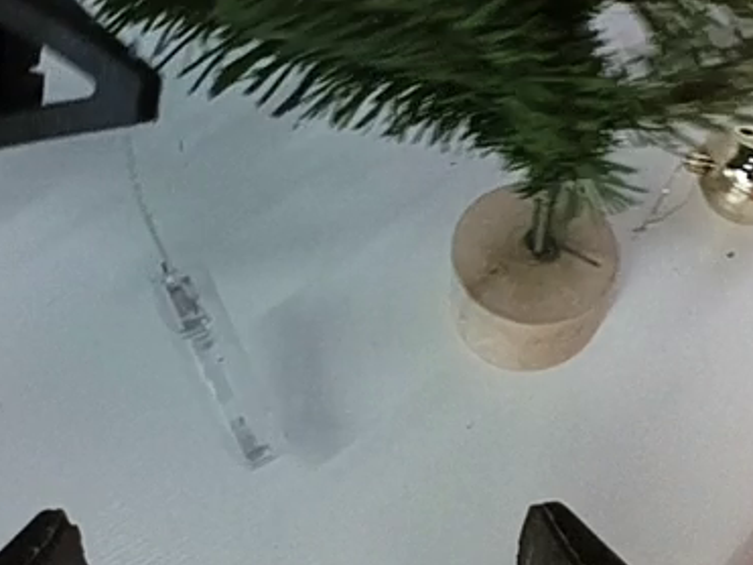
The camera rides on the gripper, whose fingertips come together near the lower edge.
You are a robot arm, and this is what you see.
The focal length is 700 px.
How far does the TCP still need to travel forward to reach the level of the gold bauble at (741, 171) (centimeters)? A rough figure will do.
~21 cm
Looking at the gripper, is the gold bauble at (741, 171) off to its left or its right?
Right
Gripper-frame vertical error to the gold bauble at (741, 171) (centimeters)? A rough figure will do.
4 cm down
